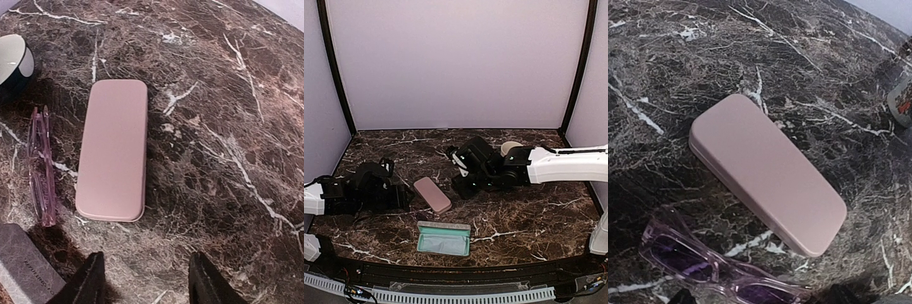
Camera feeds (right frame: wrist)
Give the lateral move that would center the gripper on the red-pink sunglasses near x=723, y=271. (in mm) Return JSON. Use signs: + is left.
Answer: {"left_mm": 33}
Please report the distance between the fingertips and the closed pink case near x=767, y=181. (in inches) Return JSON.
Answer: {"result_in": 4.7}
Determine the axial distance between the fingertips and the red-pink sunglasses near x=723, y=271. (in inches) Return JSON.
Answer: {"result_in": 3.2}
